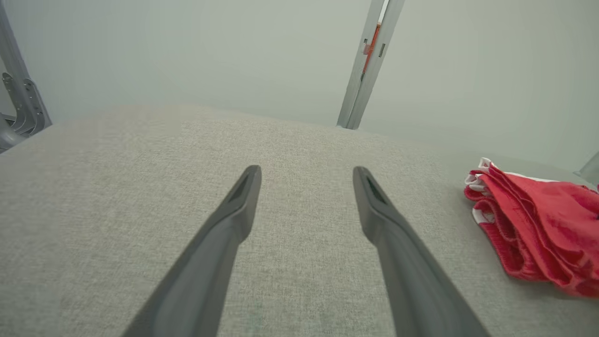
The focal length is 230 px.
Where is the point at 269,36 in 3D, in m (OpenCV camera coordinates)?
(-0.077, -0.331, 0.606)

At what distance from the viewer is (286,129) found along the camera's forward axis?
0.383 m

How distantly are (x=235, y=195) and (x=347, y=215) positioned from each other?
17.4cm

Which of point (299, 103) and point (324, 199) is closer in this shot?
point (324, 199)

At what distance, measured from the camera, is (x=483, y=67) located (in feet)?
2.128

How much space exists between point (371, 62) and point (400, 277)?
686 mm

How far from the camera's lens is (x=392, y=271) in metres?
0.067

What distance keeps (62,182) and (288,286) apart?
0.798 feet

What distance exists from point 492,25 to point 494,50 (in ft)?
0.223

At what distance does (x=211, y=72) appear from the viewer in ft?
2.163

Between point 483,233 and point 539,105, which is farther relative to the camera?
point 539,105

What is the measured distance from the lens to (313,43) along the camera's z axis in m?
0.617

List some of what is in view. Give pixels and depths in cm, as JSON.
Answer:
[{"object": "garment", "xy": [538, 234], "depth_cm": 19.9}]

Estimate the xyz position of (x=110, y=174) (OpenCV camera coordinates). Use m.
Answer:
(-0.197, 0.016, 0.233)

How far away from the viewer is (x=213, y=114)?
387 mm

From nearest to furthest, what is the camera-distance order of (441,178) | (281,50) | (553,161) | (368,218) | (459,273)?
(368,218), (459,273), (441,178), (281,50), (553,161)

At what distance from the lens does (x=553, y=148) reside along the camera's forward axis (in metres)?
0.800

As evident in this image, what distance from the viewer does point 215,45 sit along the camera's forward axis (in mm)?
618
